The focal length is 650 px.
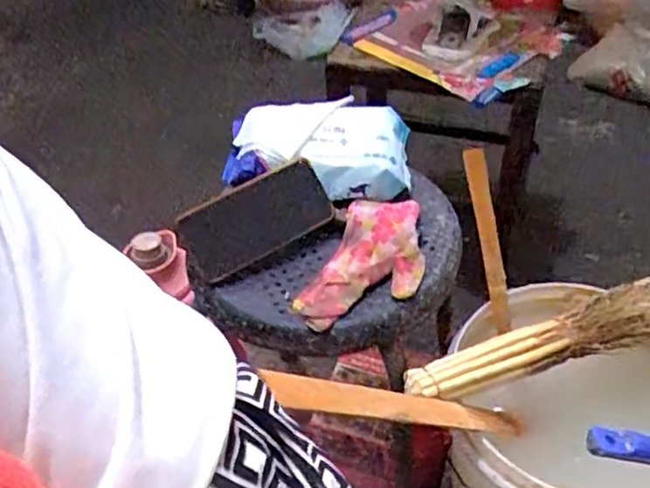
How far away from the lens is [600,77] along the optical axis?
1521 millimetres

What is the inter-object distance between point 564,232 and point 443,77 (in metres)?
0.525

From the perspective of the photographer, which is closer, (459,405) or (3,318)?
(3,318)

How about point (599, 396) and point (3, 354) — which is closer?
point (3, 354)

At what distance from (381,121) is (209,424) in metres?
0.574

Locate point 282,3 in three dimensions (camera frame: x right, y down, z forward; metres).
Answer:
(-0.145, -0.818, 2.219)

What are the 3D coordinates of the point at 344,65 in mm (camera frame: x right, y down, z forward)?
(33, -303, 1104)

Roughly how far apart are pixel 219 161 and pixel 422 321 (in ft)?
1.001

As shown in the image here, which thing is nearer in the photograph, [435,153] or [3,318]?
[3,318]

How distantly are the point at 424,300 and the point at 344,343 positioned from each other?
8.8cm

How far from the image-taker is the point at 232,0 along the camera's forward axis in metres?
2.118

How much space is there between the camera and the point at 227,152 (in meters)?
0.761

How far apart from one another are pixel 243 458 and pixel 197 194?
0.566m

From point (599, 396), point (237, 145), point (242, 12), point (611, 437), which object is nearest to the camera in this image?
point (611, 437)

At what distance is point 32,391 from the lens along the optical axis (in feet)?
0.618

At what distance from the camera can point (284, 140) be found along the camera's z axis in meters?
0.723

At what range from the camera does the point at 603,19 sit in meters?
2.033

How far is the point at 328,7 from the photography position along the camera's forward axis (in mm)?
1968

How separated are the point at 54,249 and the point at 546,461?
67.0cm

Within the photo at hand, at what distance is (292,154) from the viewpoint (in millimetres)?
710

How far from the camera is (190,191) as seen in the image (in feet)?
2.528

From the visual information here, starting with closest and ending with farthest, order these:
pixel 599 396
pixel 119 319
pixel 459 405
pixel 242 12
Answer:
pixel 119 319 → pixel 459 405 → pixel 599 396 → pixel 242 12

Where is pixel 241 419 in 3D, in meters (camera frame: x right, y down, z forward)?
(-0.031, 0.066, 0.244)
